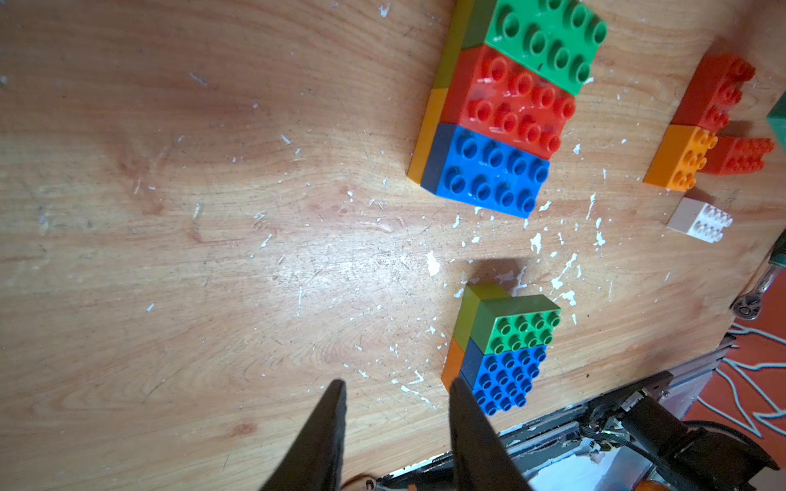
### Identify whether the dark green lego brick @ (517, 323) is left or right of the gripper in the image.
right

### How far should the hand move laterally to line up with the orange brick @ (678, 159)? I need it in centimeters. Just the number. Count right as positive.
23

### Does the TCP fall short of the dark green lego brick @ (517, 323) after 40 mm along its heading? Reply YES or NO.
YES

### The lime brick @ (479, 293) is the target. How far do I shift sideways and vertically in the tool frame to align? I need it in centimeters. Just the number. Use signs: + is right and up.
(6, -4)

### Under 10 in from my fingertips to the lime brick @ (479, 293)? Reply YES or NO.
YES

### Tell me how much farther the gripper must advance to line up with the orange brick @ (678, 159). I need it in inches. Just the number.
7

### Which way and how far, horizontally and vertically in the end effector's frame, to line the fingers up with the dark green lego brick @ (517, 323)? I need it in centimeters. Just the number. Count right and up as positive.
(9, -5)

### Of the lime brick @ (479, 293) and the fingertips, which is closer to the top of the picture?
the lime brick @ (479, 293)

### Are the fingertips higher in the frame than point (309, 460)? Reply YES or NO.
YES

